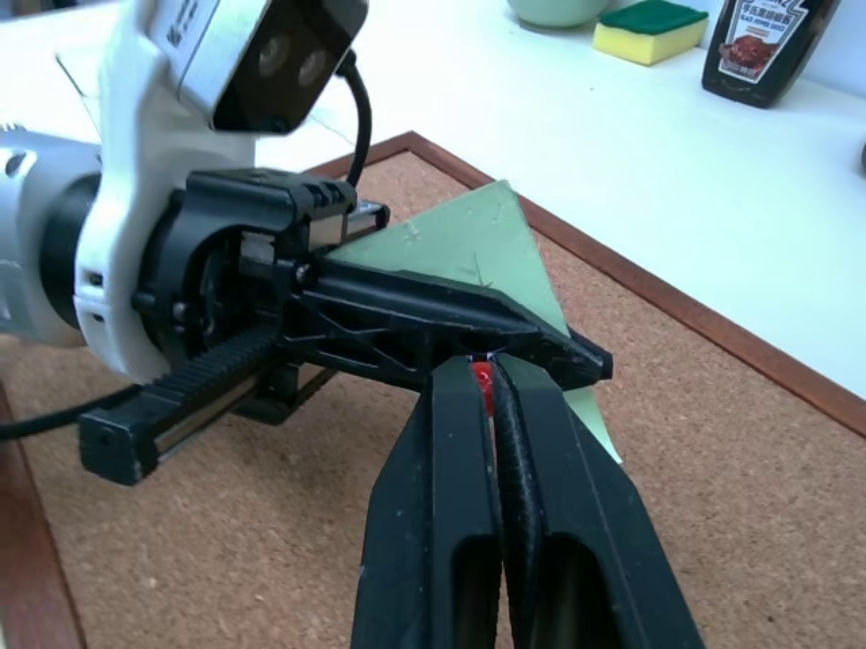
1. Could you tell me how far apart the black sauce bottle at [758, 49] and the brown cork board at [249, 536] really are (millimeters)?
approx. 517 mm
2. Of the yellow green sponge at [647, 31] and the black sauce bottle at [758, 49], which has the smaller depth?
the black sauce bottle
